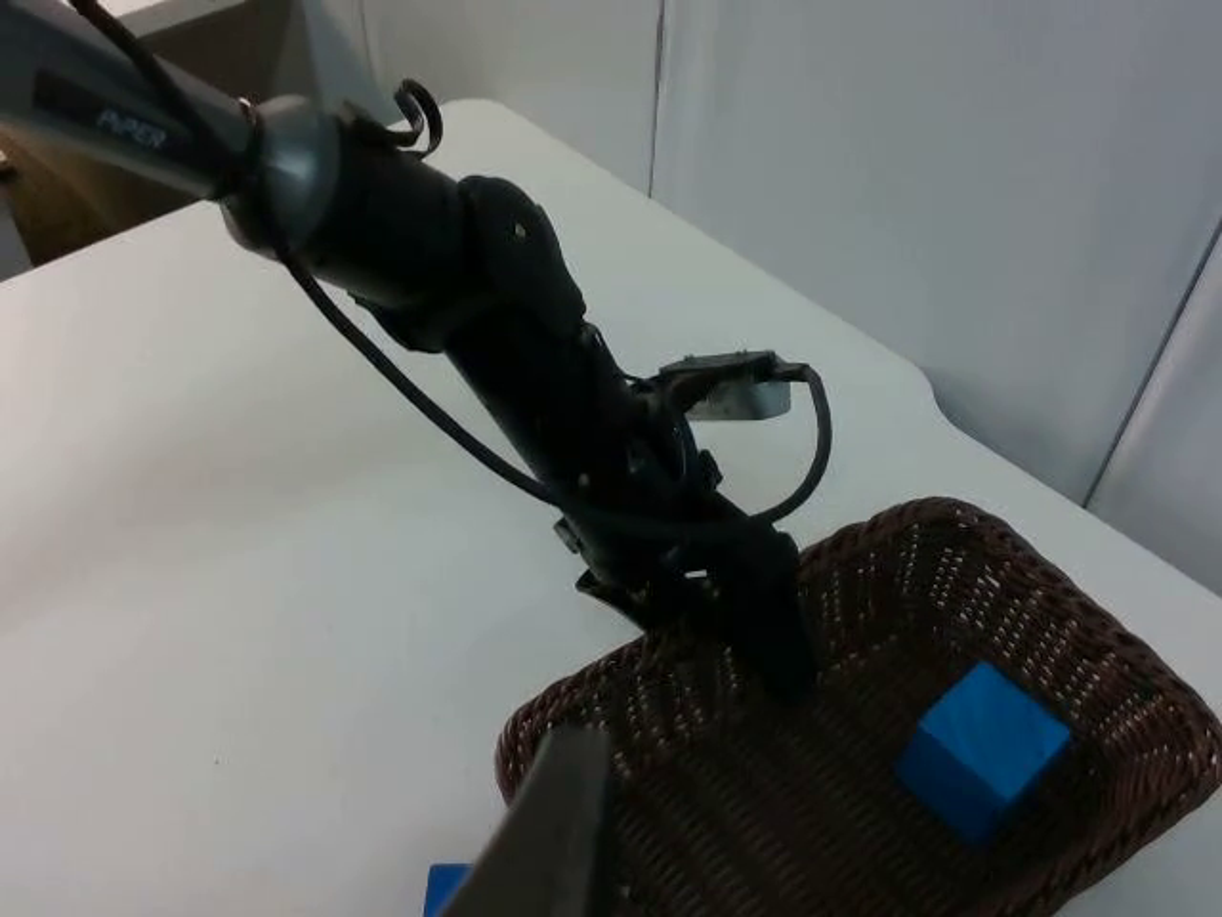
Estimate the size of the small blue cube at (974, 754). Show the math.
True span ≈ 7.0 cm
Endpoints: (930, 808), (1025, 694)
Apparent span = sqrt((1025 - 930)^2 + (808 - 694)^2) = 148 px
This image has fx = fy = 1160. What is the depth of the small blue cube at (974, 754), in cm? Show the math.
Distance from the camera = focal length * true span / apparent span = 1160 * 7.0 / 148 = 54.9 cm
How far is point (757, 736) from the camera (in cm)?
57.9
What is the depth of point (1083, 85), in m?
0.605
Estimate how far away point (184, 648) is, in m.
0.614
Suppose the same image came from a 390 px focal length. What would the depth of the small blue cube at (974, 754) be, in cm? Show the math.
Distance from the camera = focal length * true span / apparent span = 390 * 7.0 / 148 = 18.4 cm
